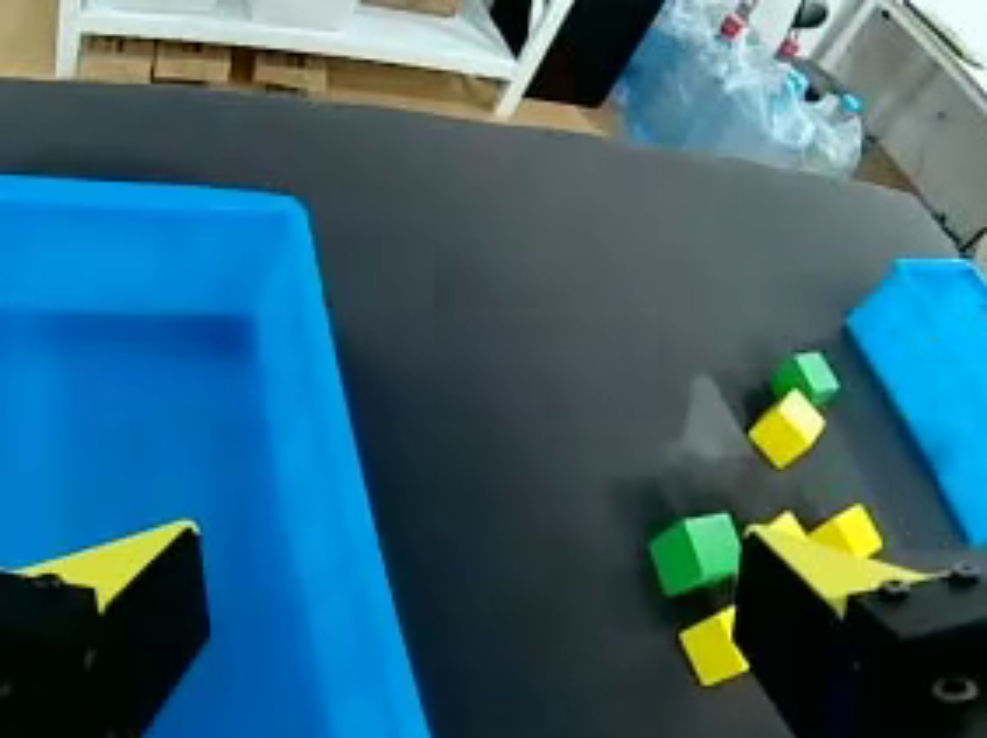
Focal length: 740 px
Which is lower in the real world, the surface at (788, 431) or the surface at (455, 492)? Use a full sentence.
Of the surface at (788, 431) and the surface at (455, 492), the surface at (455, 492) is lower.
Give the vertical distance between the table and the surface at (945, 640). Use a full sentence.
The surface at (945, 640) is 23.1 cm above the table.
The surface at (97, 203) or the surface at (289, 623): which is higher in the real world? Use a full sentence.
The one that's higher is the surface at (97, 203).
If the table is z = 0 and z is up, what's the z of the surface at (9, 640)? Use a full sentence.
Relative to the table, the height of the surface at (9, 640) is 19.3 cm.
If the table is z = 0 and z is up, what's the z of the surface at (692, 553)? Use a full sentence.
The surface at (692, 553) is 2.7 cm above the table.
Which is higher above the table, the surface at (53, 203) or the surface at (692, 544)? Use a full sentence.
Of the surface at (53, 203) and the surface at (692, 544), the surface at (53, 203) is higher.
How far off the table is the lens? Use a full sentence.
The camera is 27.5 cm above the table.
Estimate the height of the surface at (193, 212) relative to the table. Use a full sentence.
The surface at (193, 212) is 6.6 cm above the table.
